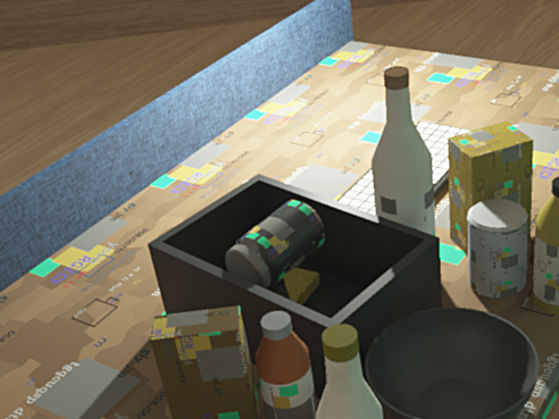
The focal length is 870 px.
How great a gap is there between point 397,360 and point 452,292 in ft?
0.575

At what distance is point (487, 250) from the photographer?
1064 millimetres

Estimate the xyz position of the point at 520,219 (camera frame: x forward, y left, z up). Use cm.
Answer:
(105.4, -29.5, -1.2)

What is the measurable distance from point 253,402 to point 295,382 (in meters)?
0.050

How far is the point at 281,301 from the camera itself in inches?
37.95

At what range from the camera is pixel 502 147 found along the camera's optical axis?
3.625 feet

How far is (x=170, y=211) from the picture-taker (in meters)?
1.394

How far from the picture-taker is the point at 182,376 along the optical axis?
88.1cm

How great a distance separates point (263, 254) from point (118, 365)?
0.780ft

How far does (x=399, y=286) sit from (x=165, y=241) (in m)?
0.304

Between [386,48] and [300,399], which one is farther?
[386,48]

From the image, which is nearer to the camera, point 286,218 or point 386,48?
point 286,218

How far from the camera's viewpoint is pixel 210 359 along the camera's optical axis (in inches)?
34.26

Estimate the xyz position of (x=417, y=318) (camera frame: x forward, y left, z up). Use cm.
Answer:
(100.2, -16.0, -12.6)

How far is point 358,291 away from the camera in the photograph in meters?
1.151

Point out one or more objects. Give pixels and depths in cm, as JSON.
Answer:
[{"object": "jar", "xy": [276, 244], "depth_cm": 103.5}, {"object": "box", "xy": [206, 376], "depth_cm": 88.2}, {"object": "bowl", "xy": [452, 373], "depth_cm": 99.3}]

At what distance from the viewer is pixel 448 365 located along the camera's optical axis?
3.281 ft

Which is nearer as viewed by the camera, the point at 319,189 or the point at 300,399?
the point at 300,399
